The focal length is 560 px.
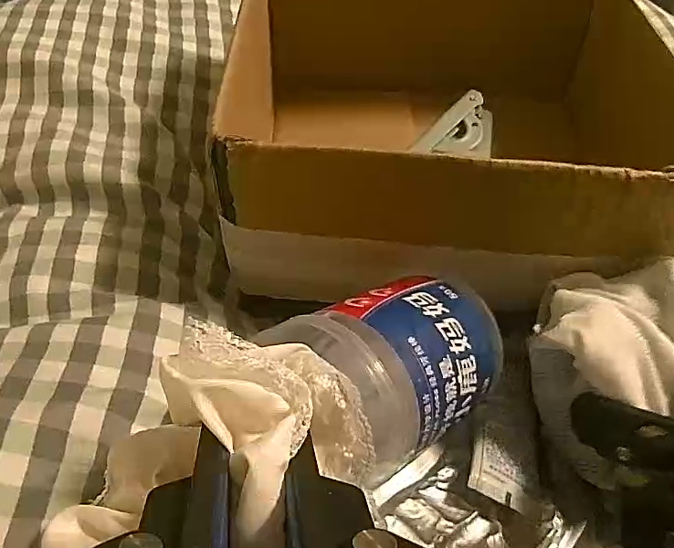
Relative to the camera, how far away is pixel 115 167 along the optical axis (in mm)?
249

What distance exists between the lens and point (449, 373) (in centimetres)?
17.3

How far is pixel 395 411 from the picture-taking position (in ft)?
0.514

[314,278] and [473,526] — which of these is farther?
[314,278]

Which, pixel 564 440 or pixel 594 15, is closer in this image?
pixel 564 440

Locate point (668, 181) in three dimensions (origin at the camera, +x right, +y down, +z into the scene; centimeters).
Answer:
(12.1, -3.4, 17.6)

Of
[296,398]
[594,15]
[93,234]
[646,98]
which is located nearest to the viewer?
[296,398]

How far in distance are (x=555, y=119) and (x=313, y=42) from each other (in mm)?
164

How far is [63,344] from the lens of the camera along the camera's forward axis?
0.554 feet

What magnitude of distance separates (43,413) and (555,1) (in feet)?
1.106

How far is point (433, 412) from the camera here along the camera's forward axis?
0.546 ft

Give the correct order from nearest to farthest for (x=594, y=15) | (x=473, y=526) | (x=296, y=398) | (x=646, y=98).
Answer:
(x=296, y=398) < (x=473, y=526) < (x=646, y=98) < (x=594, y=15)

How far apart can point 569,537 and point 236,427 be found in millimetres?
144

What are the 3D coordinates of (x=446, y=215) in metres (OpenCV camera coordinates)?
(0.038, -0.020, 0.191)

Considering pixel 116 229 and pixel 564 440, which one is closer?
pixel 564 440

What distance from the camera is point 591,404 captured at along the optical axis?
6.75 inches

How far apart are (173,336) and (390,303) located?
0.246ft

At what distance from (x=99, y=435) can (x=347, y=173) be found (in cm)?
11.1

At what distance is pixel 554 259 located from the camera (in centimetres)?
20.9

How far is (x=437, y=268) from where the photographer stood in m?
0.214

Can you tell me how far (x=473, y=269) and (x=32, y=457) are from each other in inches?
6.55

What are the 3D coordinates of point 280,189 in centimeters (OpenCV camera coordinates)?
(-1.8, -2.8, 18.6)

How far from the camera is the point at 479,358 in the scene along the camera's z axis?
0.186 metres
